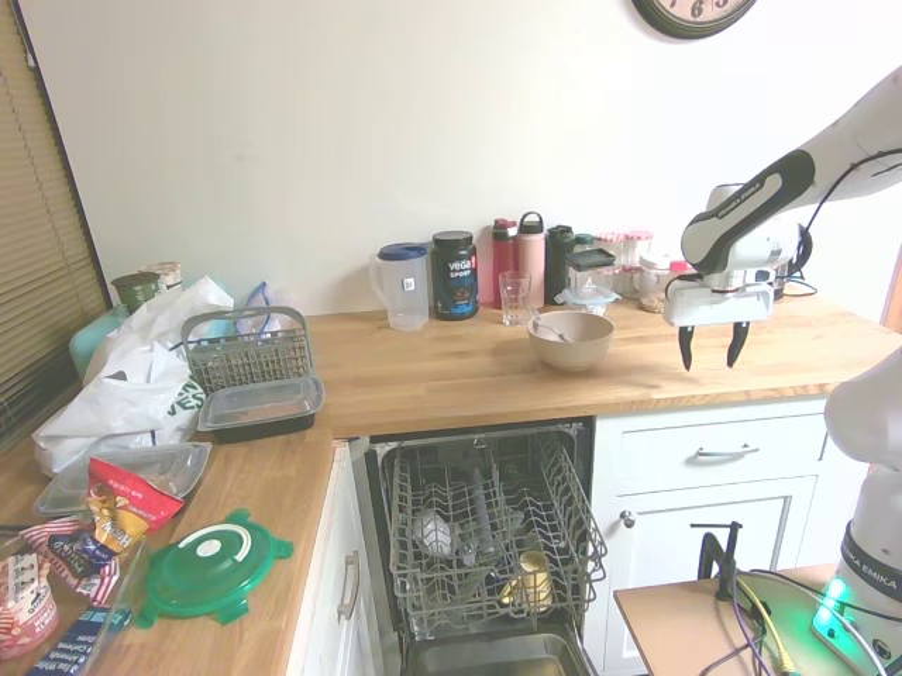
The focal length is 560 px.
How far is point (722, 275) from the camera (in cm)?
99.0
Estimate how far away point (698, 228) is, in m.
0.88
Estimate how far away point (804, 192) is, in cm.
72.7
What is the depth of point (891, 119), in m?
0.62
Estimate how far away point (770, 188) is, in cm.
75.8
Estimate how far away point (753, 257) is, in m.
0.88
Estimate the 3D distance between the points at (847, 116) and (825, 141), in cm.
3.4
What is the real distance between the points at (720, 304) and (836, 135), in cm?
39.0
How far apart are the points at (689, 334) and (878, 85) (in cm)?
50.1
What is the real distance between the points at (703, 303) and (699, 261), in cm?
17.2
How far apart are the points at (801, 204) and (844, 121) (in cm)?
10.8
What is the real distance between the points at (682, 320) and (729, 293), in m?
0.09
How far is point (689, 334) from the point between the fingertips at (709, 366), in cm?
9.4
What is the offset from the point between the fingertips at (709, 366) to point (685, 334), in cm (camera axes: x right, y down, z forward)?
-6.4, -6.3, -4.2
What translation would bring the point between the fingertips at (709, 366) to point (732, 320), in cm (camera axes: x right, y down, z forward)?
1.8, -8.9, -5.2
